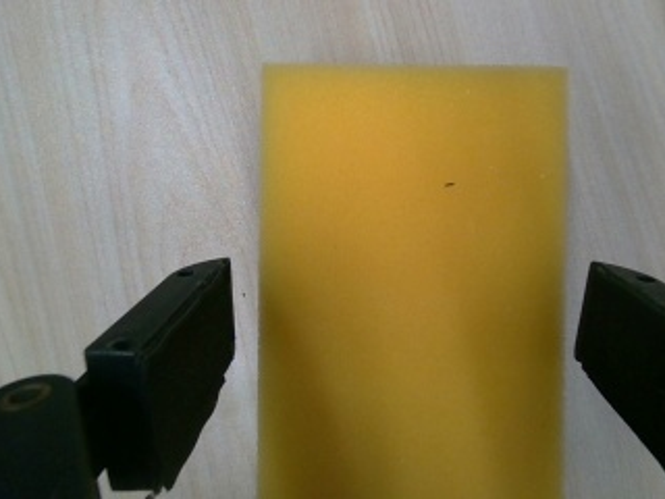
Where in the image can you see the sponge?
(412, 281)

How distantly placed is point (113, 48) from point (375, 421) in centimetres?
13.3

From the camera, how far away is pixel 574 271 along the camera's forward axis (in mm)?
131

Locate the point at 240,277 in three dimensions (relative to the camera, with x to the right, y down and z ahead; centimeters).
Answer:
(-2.8, 0.8, 13.8)

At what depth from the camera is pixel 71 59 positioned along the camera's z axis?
0.141 metres

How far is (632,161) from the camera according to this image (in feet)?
0.423

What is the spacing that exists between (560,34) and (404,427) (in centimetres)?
12.3

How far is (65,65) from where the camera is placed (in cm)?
14.1

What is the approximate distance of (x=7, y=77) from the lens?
0.468 ft

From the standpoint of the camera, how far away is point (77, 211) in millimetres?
141

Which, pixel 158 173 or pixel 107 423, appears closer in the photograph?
pixel 107 423

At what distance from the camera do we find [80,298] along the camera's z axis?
0.142 m

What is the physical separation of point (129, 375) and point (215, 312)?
0.075 feet

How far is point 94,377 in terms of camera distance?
6.6 centimetres

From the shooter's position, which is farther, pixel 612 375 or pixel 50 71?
pixel 50 71

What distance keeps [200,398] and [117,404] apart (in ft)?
0.057

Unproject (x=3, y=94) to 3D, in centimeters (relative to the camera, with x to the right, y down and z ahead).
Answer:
(-10.0, -4.7, 14.3)
